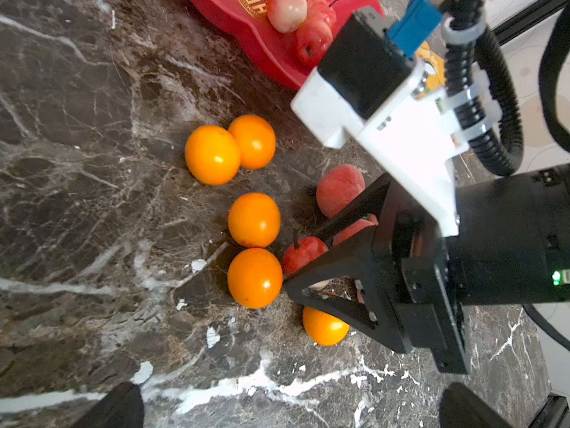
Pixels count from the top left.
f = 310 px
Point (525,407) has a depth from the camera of 18 in.
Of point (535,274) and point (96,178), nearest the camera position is point (535,274).
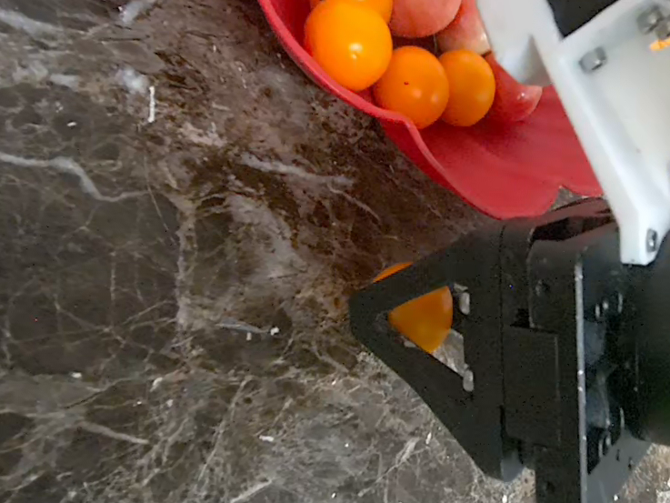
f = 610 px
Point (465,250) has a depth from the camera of 7 in.
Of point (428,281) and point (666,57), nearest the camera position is point (666,57).
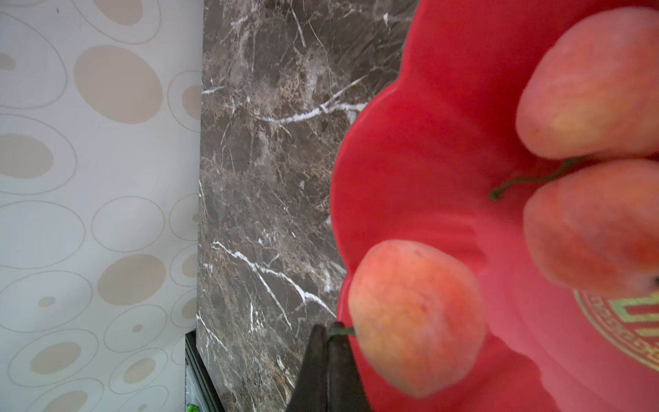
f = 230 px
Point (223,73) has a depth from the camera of 13 in.
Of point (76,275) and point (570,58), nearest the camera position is point (570,58).
